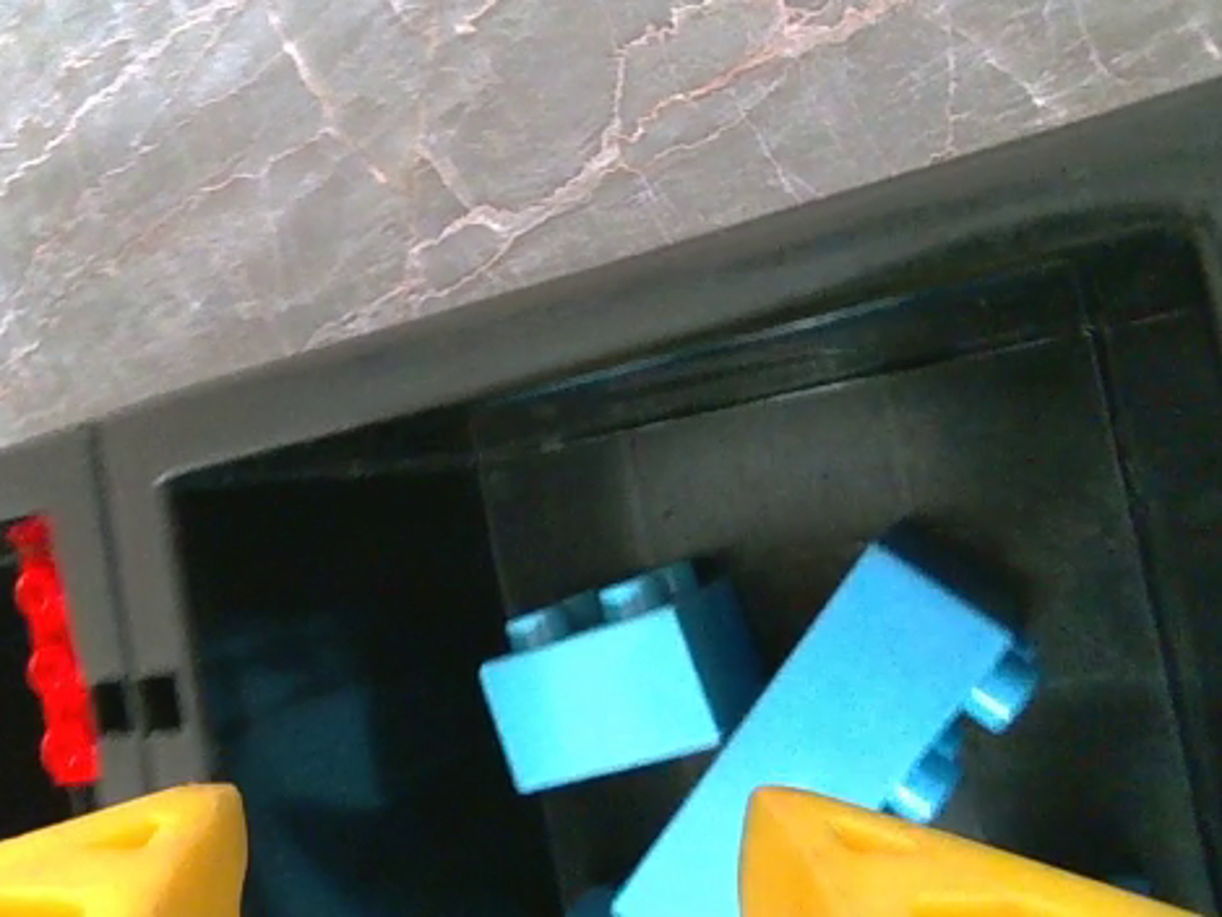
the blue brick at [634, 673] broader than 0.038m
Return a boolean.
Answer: false
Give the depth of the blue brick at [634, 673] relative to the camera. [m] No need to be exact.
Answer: 0.14m
